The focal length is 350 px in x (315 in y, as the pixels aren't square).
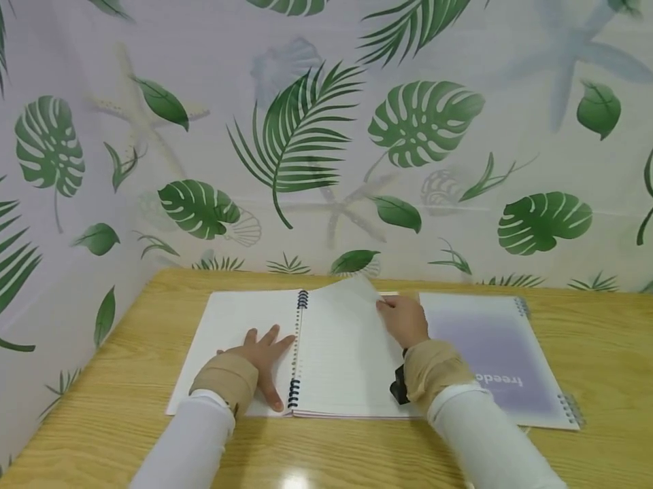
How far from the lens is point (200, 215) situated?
643mm

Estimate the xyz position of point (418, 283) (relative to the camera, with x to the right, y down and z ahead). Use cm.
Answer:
(18.5, 8.7, 71.4)

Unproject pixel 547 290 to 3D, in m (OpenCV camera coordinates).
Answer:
(0.428, 0.098, 0.690)

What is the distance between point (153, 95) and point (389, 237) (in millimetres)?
443

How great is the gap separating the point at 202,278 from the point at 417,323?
457mm

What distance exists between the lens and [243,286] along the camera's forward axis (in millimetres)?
715

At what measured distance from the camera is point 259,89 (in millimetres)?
468

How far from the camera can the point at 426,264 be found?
67.7 cm

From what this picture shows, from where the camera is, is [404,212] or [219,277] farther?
[219,277]

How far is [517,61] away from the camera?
0.425 meters

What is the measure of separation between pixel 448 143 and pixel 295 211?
10.64 inches

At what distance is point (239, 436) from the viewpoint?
1.533 feet

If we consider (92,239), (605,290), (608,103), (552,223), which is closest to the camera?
(608,103)

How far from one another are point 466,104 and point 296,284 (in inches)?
18.65

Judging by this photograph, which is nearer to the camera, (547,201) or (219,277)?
(547,201)

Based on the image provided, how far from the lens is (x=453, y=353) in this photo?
42.6 centimetres

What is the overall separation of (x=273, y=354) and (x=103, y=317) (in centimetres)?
30.3

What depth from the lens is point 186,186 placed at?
60.1cm

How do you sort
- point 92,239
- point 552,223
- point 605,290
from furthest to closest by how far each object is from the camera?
point 605,290 > point 552,223 > point 92,239

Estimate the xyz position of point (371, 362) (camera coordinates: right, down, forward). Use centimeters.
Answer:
(6.9, 20.2, 54.3)

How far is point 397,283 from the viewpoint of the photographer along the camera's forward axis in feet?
2.339

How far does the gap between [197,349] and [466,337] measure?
1.465 ft

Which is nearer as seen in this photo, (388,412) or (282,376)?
(388,412)
